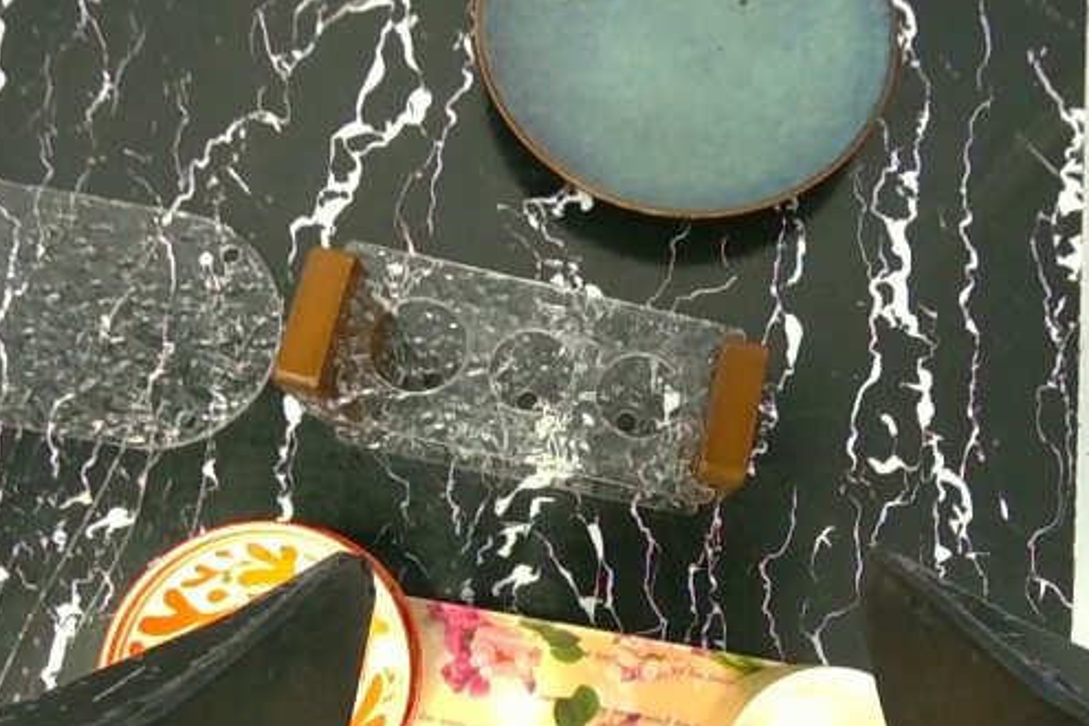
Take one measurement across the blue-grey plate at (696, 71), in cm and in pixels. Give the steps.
Actual span ≈ 20.4 cm
Edges: (485, 72), (892, 72)
Span in the image = 892 - 485 = 407 px
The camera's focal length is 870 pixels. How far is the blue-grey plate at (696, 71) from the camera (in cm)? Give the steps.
Depth = focal length * actual span / span in the image = 870 * 20.4 / 407 = 43.6 cm
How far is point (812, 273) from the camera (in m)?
0.438
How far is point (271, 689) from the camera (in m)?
0.106
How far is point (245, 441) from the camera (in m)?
0.408
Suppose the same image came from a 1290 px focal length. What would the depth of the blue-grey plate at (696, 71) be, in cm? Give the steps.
Depth = focal length * actual span / span in the image = 1290 * 20.4 / 407 = 64.7 cm
